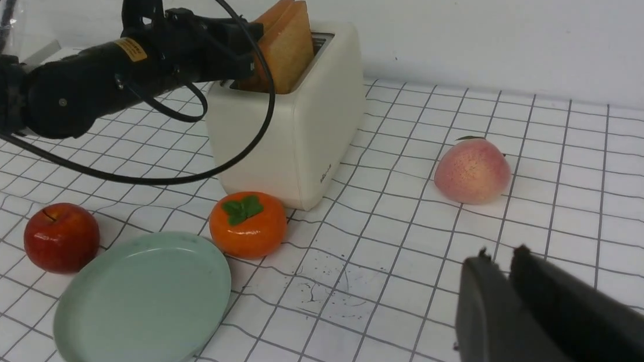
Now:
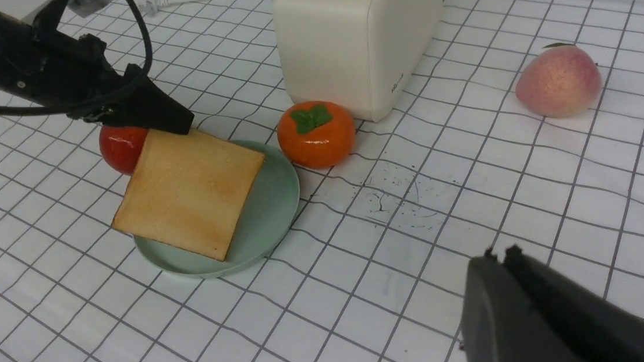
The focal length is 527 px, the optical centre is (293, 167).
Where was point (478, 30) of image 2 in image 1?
[399, 122]
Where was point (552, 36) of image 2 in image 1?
[465, 127]
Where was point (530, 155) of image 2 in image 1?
[451, 241]
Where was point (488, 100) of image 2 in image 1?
[411, 188]
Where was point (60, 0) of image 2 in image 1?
moved
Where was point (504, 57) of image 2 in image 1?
[423, 147]
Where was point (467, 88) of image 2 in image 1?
[391, 176]
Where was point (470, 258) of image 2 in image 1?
[399, 347]
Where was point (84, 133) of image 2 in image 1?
[8, 226]
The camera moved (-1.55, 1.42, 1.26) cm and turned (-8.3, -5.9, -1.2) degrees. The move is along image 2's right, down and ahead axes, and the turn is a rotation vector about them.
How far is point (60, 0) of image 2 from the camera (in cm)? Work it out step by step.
Match in image 1: it moved, so can't triangulate
Depth by eye ≈ 41.2 cm
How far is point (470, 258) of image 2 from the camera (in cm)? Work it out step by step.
Match in image 1: (399, 347)
Lens distortion: small
Without the rotation = (399, 347) rotated by (8.3, 5.9, 1.2) degrees = (449, 271)
Shift in x = 449 − 470 = -21 px
Pixels from centre = 449 − 293 = 156 px
Depth = (focal length × move right − pixels from centre × move ahead) / shift = (527 × (-1.55) − 156 × 1.26) / (-21) = (-816.85 − 196.56) / (-21) = -1013.41 / (-21) = 48.3 cm
